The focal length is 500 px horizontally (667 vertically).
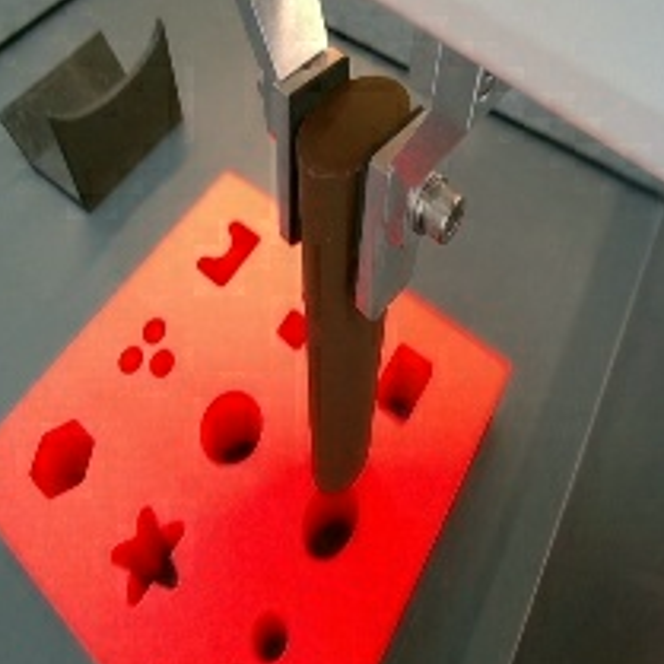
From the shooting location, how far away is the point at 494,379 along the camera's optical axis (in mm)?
295

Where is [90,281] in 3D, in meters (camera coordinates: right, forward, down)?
(-0.193, 0.390, -0.031)

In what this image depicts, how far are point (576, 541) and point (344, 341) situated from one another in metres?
0.201

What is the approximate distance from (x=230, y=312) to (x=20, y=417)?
0.429 feet

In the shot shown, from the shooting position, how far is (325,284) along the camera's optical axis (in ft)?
0.469

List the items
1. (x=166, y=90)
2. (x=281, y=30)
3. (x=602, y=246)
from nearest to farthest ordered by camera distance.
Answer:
(x=281, y=30) → (x=602, y=246) → (x=166, y=90)

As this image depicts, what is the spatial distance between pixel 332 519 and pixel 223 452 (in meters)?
0.077

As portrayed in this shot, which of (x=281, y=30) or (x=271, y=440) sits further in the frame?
(x=271, y=440)

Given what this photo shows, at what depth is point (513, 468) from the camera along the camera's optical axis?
32.3 cm

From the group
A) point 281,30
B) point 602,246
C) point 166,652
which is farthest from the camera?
point 602,246

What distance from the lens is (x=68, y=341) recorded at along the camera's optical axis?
36.5 centimetres

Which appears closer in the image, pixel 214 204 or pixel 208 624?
pixel 208 624

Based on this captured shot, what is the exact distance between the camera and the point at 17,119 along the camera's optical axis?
0.434 metres

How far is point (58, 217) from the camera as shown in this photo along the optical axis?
0.421 meters

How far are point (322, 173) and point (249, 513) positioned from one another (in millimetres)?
177

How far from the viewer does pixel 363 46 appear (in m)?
0.528

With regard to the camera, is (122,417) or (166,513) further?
(122,417)

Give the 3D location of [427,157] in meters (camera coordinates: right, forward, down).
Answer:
(0.020, 0.107, -0.028)

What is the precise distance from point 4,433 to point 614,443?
1.177 feet

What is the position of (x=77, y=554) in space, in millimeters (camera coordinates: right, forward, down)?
(-130, 246, 86)

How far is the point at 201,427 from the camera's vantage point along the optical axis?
28.1 cm

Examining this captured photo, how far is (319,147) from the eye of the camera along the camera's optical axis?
121 millimetres

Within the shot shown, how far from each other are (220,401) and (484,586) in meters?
0.174
